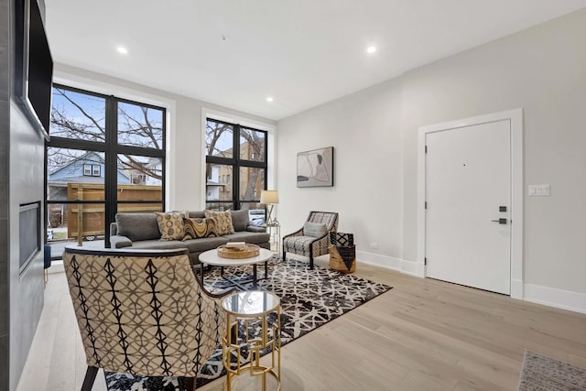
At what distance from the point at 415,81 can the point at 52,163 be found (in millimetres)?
5409

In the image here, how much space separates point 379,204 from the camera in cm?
427

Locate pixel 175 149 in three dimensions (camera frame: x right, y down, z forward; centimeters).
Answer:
(-211, -82, 464)

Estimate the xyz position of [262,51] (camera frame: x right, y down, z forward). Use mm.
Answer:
(-399, -1871, 3365)

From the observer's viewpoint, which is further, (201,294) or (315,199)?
(315,199)

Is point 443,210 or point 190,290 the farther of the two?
point 443,210

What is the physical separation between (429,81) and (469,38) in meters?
0.64

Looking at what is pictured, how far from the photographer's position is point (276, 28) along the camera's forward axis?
2902 millimetres

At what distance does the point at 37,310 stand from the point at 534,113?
5.26 meters

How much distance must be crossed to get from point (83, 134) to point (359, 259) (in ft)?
16.0

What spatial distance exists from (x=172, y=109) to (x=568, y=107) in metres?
5.39

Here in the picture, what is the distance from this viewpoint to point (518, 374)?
1.68 m

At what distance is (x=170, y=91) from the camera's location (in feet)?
15.0

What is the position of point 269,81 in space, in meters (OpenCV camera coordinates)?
(-0.38, -1.86, 4.21)

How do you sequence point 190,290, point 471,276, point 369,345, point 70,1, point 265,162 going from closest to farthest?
point 190,290
point 369,345
point 70,1
point 471,276
point 265,162

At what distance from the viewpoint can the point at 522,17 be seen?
270cm

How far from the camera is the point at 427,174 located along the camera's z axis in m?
3.66

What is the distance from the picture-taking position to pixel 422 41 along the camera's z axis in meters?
3.11

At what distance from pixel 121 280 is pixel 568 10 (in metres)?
4.43

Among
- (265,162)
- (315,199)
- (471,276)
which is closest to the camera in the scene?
(471,276)

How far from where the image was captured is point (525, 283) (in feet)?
9.39

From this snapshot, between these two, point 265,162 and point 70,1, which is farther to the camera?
point 265,162

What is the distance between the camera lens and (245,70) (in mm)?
3869
